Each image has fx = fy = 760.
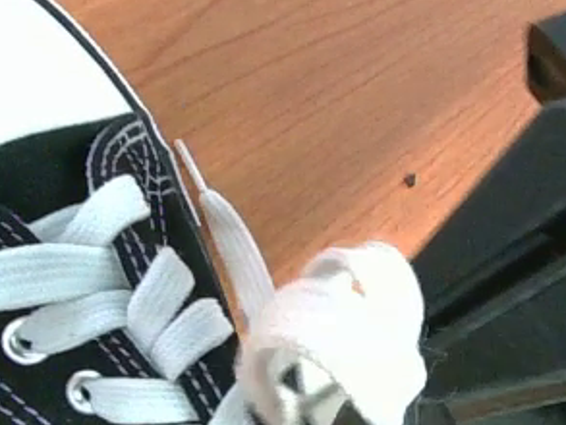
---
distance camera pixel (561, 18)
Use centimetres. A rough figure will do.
13 centimeters
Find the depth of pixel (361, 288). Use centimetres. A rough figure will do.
11 centimeters
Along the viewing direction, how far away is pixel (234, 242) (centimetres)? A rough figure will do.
22 centimeters
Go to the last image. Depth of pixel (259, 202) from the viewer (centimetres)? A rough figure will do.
24 centimeters
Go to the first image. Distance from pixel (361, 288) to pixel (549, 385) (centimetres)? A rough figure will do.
3 centimeters
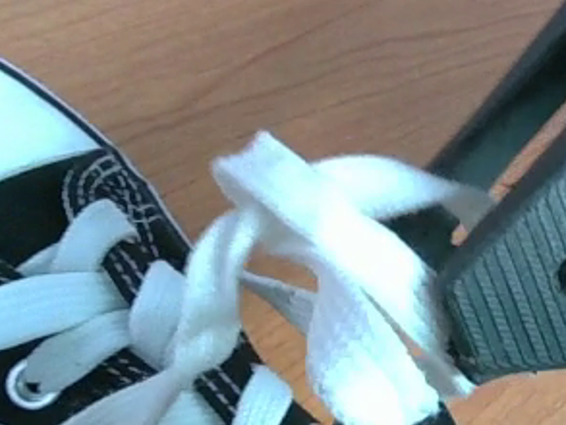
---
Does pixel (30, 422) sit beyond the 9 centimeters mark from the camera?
yes
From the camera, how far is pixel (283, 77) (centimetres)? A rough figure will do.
27 centimeters
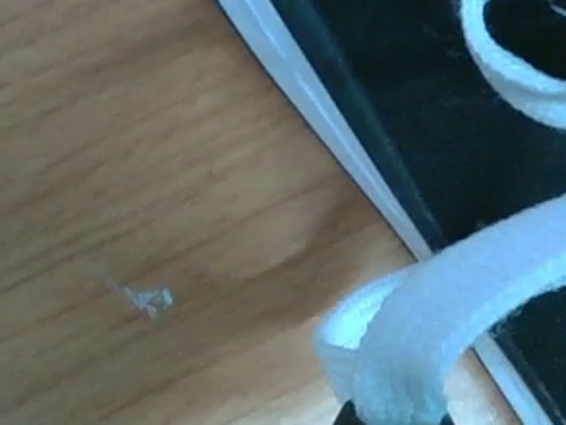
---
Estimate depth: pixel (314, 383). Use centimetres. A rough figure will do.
13 centimeters
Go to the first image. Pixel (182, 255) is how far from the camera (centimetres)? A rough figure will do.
18 centimeters
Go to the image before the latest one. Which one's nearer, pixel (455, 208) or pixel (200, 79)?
pixel (455, 208)
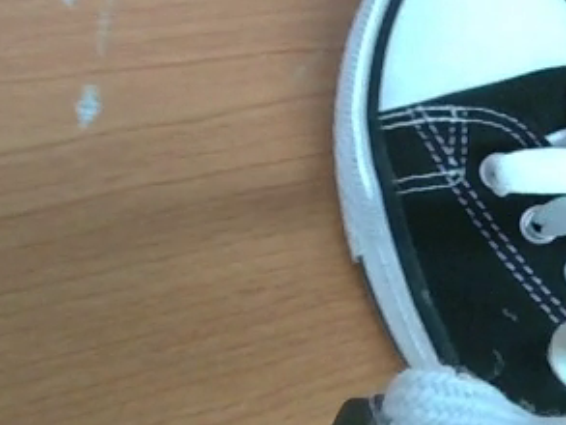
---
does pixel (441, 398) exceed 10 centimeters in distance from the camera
no
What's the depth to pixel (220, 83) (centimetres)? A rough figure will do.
23 centimeters
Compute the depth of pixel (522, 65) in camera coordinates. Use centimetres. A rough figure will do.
20 centimeters
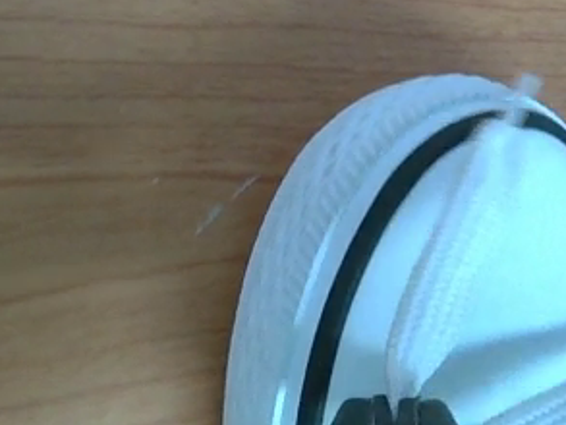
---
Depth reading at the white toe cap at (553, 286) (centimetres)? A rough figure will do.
12 centimeters
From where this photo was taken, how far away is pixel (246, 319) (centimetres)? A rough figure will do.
13 centimeters
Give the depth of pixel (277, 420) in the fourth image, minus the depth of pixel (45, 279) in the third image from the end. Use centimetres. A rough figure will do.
8 centimeters
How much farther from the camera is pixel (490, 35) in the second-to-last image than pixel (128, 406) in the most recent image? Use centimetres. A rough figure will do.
6 centimeters
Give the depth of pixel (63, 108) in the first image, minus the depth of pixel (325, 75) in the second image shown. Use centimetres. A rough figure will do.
-10 centimeters
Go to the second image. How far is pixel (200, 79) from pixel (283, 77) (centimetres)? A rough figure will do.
3 centimeters
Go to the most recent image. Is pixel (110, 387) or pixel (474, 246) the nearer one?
pixel (474, 246)
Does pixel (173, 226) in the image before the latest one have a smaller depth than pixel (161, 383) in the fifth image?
no
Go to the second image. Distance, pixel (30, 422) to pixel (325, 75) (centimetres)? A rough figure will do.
17 centimeters
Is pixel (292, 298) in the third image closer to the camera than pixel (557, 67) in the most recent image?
yes
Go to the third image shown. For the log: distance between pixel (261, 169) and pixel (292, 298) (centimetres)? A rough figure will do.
2 centimeters
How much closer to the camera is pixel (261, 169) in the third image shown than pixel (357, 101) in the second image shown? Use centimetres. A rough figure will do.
15 centimeters
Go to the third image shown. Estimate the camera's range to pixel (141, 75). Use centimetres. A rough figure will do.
13 centimeters
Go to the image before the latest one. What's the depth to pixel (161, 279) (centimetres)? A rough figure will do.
21 centimeters
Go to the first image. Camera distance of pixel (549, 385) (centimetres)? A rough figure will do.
11 centimeters
